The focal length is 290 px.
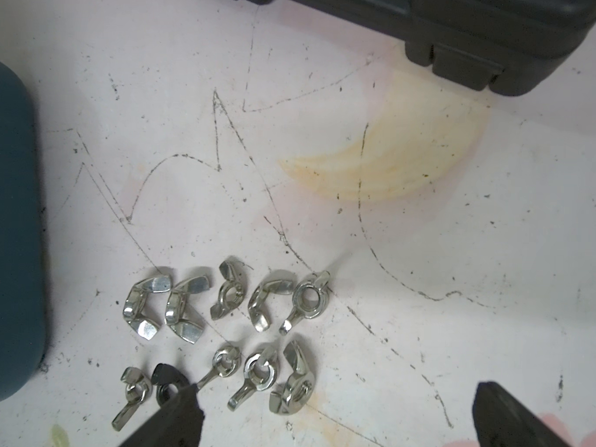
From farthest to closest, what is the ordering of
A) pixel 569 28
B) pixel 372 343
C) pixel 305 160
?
pixel 305 160, pixel 372 343, pixel 569 28

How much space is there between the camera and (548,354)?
0.443 ft

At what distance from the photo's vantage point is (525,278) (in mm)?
141

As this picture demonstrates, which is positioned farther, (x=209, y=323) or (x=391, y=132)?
(x=209, y=323)

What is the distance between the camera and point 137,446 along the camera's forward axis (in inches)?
2.91

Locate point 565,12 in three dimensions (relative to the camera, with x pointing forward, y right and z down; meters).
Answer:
(0.094, 0.095, -0.070)

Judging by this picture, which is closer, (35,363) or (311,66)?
(311,66)

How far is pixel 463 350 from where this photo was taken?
147 millimetres

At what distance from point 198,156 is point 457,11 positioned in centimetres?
16.1

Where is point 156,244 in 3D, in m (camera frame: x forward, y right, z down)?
(0.208, -0.091, 0.014)

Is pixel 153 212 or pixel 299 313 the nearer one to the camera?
pixel 299 313

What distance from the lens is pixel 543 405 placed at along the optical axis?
134mm

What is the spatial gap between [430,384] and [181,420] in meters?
0.127

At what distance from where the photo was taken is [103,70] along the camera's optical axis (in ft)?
0.764

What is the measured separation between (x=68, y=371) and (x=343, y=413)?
19.0 centimetres

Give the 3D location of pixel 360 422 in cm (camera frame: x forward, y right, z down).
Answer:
(16.0, 3.6, 10.5)

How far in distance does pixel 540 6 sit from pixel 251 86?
154 mm

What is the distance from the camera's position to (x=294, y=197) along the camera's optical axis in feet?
0.600

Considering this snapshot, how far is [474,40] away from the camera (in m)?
0.120

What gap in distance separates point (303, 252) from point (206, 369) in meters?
0.092

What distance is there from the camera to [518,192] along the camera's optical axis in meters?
0.146

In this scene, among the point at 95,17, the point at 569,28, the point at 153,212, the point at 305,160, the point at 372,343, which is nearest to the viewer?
the point at 569,28

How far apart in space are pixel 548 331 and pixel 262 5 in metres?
0.245
